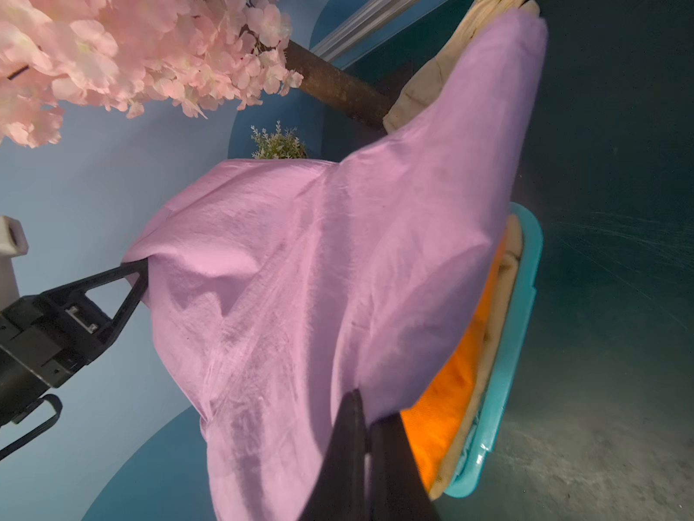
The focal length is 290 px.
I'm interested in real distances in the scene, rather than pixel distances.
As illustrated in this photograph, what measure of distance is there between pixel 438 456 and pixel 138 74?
0.40 metres

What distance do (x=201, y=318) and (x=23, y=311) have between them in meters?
0.12

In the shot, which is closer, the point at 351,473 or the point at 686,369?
the point at 351,473

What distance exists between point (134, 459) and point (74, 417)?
0.446 ft

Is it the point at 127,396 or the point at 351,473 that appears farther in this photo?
the point at 127,396

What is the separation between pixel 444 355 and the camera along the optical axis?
10.1 cm

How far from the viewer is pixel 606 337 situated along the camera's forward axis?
277 mm

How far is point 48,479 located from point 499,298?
0.77 meters

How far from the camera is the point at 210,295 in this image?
0.906 feet

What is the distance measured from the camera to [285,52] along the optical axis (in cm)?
39.3

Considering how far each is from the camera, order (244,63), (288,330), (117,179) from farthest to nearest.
(117,179)
(244,63)
(288,330)

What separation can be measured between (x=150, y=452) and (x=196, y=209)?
0.58 m

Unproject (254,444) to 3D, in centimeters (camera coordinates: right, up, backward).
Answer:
(-5.2, -9.6, -16.7)

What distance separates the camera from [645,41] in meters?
0.27

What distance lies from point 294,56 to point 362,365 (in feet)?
1.43

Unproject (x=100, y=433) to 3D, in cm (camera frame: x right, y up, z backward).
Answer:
(-45.4, -29.7, -55.7)

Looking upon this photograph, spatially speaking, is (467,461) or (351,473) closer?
(351,473)

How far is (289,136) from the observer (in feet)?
1.68

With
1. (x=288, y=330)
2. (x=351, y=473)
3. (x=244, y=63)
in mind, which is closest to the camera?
(x=351, y=473)

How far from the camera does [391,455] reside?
0.221ft

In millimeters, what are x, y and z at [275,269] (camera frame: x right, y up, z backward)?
(-60, -7, -251)

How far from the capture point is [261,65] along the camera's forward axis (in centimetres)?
36.6

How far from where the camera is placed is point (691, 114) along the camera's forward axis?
0.24 metres
